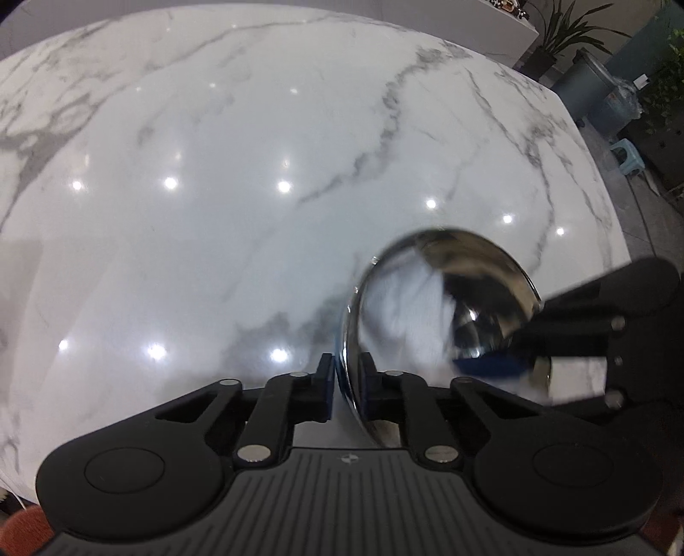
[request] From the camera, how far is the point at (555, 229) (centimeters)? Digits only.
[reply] 29.6
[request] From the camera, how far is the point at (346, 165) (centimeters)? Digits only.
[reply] 23.9
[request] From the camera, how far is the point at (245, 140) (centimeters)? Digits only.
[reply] 22.3
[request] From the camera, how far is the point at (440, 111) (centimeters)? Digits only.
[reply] 29.6
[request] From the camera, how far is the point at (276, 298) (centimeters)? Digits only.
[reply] 19.6
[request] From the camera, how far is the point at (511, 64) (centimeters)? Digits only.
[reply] 114.8
